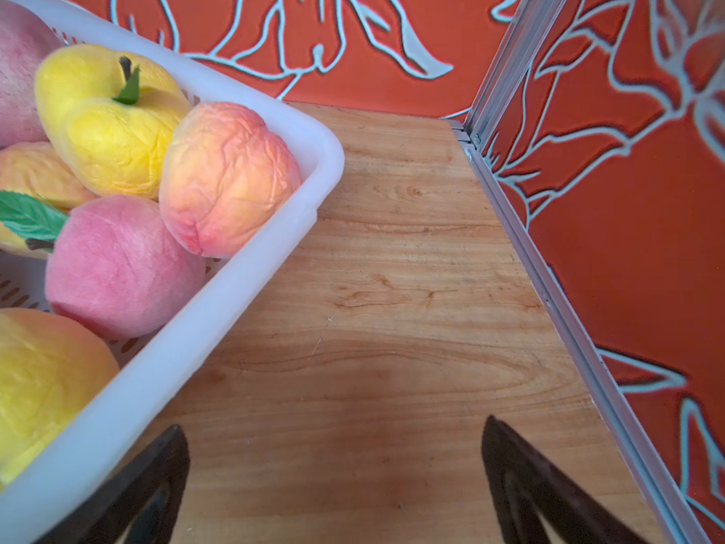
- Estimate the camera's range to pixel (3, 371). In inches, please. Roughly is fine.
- It's about 4 in away.
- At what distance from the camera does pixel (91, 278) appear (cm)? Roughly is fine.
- 13 cm.
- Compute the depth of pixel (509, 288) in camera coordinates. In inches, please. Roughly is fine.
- Depth: 11 in.
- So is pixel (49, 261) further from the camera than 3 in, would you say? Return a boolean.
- true
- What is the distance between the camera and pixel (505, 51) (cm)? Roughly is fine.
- The camera is 43 cm from pixel (505, 51).
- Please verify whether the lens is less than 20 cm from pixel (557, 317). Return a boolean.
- false
